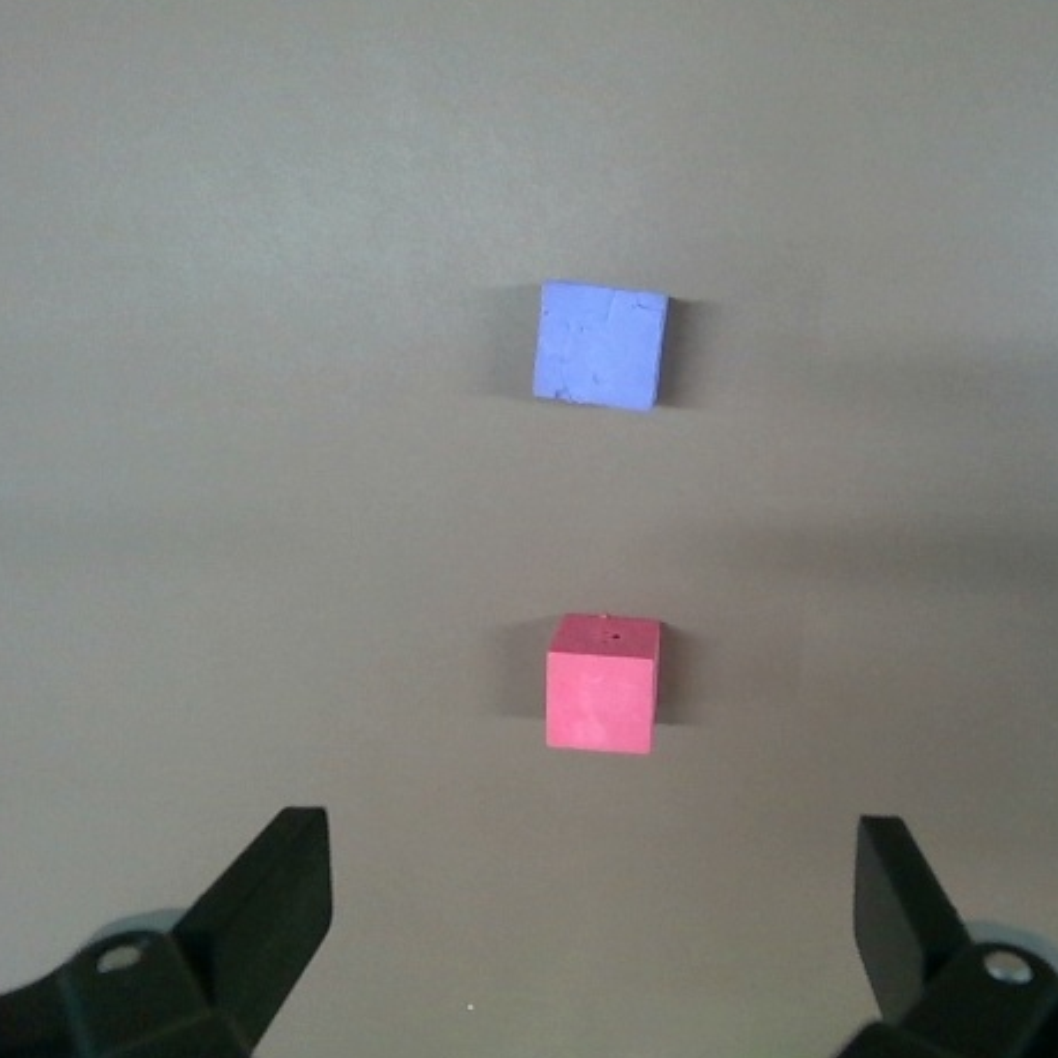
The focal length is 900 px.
- Could you tell me whether the purple-blue cube at (602, 346) would fit into a gap 4.1 cm wide?
a. No
b. Yes
- a.
- Give me the range from the camera to the red-pink cube at (602, 683).
a. 49.8 cm
b. 34.9 cm
- a.
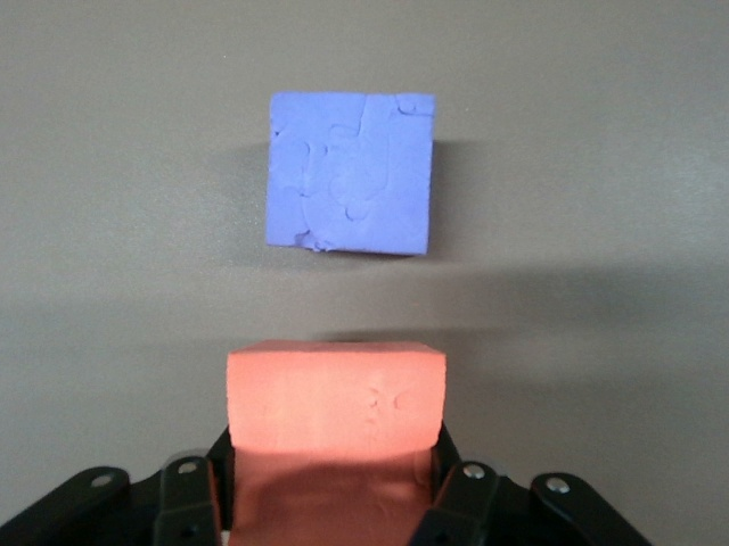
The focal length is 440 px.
- Give me the range from the camera to the purple-blue cube.
a. 16.5 cm
b. 5.6 cm
c. 9.6 cm
d. 3.2 cm
- a.
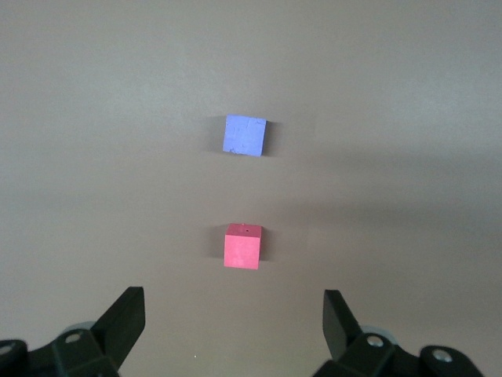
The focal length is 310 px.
- Give me the range from the camera to the red-pink cube at (242, 247).
a. 25.6 cm
b. 51.9 cm
c. 214.6 cm
d. 105.6 cm
- b.
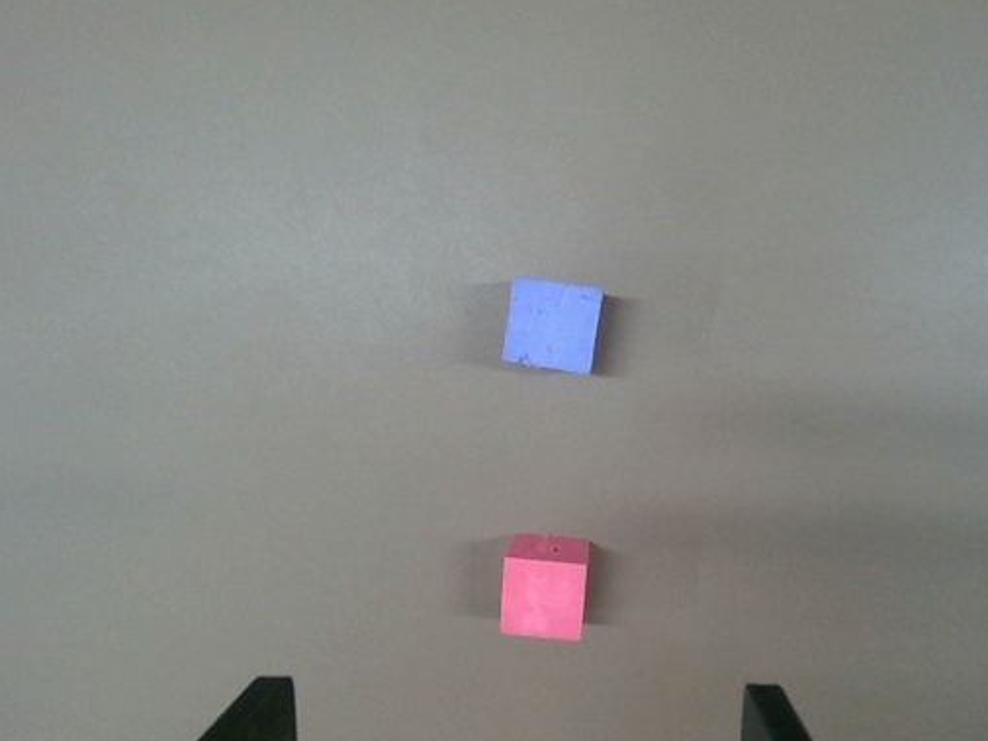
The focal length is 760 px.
- Give me the range from the camera to the red-pink cube at (542, 591).
a. 118.6 cm
b. 11.8 cm
c. 55.0 cm
d. 25.5 cm
- c.
